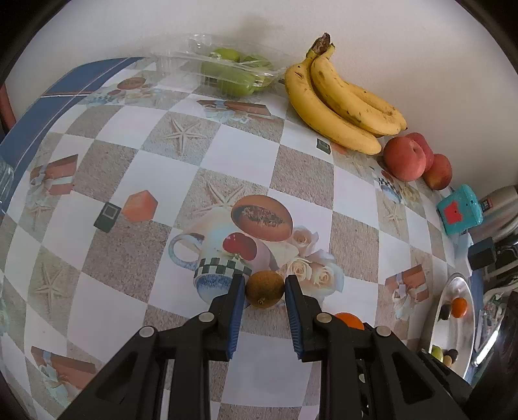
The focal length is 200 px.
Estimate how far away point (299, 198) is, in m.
0.18
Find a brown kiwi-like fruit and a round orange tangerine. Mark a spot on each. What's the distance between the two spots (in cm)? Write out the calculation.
Brown kiwi-like fruit: pixel (265, 286), depth ≈ 11.9 cm
Round orange tangerine: pixel (351, 320), depth ≈ 12.0 cm
Offset in the image plane ≈ 6.8 cm
Depth offset = 12.0 - 11.9 = 0.1 cm
Distance = √(offset in the image plane² + depth offset²) = √(6.8² + 0.1²) = 6.8 cm
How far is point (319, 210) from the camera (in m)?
0.18
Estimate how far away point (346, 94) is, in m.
0.19
